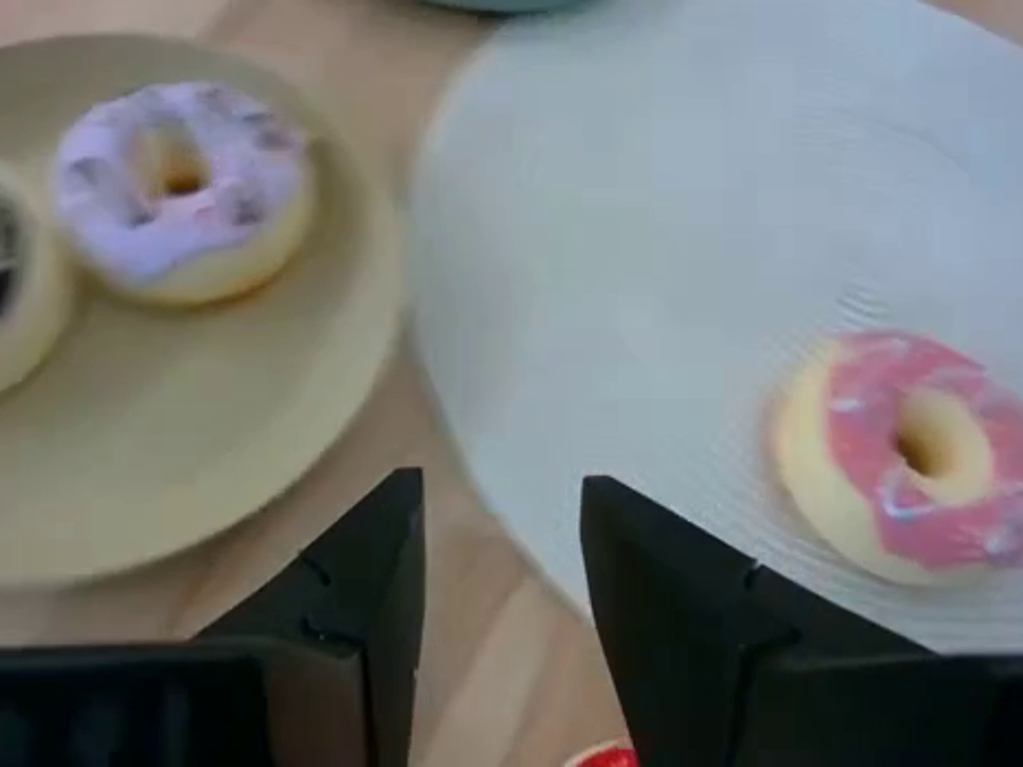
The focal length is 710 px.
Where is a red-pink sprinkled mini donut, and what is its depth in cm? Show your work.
Pixel: (912, 461)
Endpoints: (832, 546), (995, 383)
Size in the image = √((995 - 832)² + (546 - 383)²) = 231 px
True size ≈ 7.8 cm
Depth = focal length · true size / size in the image = 710 · 7.8 / 231 = 24.0 cm
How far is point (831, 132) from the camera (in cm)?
33.4
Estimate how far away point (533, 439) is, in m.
0.244
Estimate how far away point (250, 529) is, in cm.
21.9
